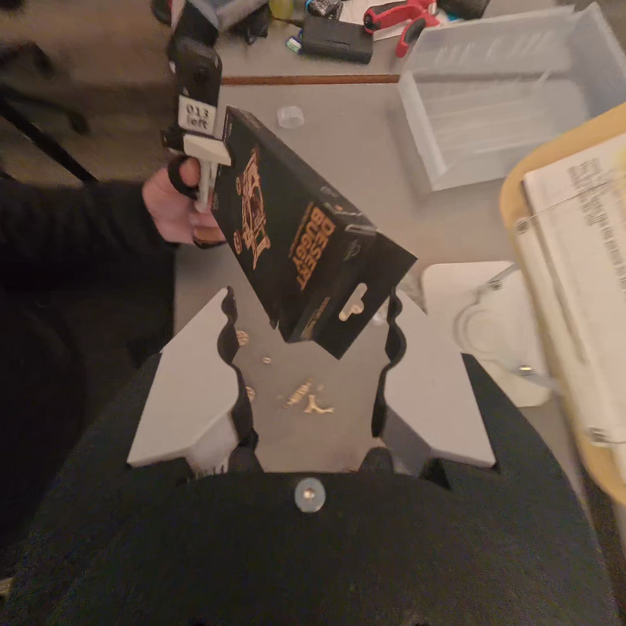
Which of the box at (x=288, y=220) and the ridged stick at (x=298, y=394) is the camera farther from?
The ridged stick.
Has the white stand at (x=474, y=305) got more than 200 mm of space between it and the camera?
Yep.
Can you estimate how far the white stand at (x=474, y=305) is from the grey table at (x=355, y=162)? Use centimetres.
31.1 cm.
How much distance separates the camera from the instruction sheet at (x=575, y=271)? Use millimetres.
236 mm.
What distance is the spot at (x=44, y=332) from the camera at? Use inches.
13.8 in.
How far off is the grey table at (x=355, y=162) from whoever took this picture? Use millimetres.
459 mm.
